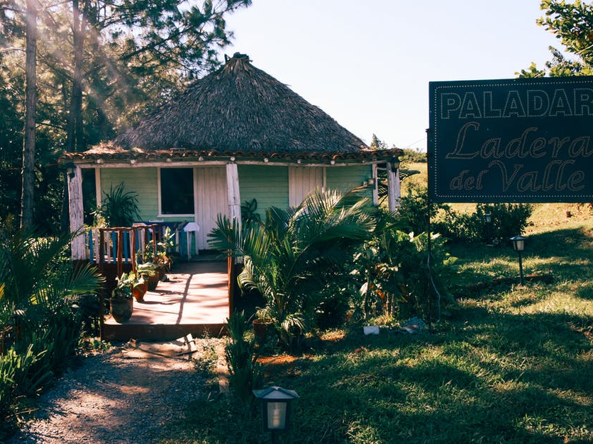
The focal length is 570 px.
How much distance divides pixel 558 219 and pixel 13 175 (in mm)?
17600

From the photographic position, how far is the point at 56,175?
1920cm

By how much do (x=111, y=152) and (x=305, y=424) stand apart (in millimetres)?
8498

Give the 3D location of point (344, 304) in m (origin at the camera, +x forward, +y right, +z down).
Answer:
(7.51, 0.63, 1.09)

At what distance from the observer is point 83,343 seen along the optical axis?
24.3 ft

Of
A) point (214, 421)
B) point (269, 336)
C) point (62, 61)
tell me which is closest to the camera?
point (214, 421)

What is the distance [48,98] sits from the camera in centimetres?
2067

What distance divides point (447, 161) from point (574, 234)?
9093 millimetres

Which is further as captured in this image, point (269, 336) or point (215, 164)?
point (215, 164)

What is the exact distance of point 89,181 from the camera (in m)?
18.3

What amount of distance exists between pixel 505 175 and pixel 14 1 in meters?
15.2

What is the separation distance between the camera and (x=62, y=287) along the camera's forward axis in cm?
661

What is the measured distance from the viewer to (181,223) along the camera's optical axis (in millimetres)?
12757

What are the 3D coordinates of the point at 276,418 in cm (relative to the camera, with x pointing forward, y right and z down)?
(349, -12, 121)

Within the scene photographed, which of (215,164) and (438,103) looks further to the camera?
(215,164)

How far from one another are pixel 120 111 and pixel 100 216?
8911 mm

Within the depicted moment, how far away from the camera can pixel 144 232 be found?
1017 cm

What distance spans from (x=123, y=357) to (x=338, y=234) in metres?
3.07

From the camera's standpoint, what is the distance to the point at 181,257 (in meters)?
12.4

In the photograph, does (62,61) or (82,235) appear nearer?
(82,235)

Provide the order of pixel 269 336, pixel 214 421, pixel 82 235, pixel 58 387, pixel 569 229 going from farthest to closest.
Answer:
pixel 569 229, pixel 82 235, pixel 269 336, pixel 58 387, pixel 214 421

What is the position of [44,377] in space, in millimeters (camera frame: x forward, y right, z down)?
(5430, -2424, 1493)

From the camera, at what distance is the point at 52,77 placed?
63.5 feet
